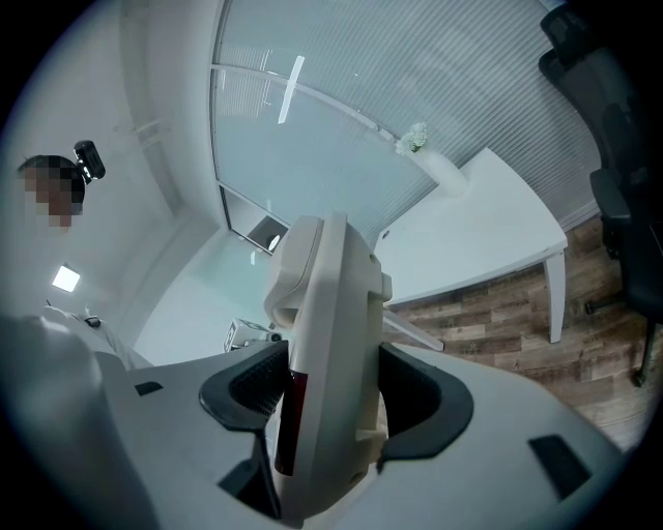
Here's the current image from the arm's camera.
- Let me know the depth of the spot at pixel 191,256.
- Approx. 1694 millimeters.
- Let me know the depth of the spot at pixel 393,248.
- Approx. 739 millimeters.
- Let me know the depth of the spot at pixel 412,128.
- Approx. 373 millimeters.
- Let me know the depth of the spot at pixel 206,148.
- Approx. 1004 millimeters.
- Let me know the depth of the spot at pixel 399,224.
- Approx. 829 millimeters.
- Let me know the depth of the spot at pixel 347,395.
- Approx. 73 millimeters.
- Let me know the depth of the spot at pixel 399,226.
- Approx. 815 millimeters.
